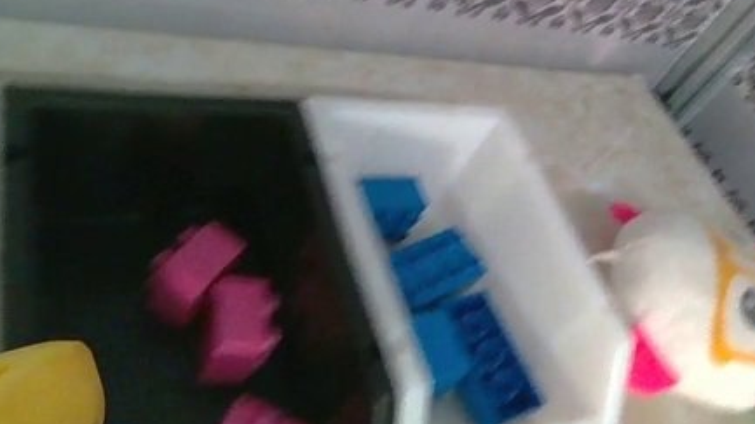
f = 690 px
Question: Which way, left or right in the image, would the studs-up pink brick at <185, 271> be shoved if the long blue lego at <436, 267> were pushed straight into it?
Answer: Left

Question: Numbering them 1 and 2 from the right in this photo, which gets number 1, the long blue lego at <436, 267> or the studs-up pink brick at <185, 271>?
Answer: The long blue lego

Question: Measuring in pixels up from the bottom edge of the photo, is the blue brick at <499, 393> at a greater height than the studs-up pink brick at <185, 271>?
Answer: No

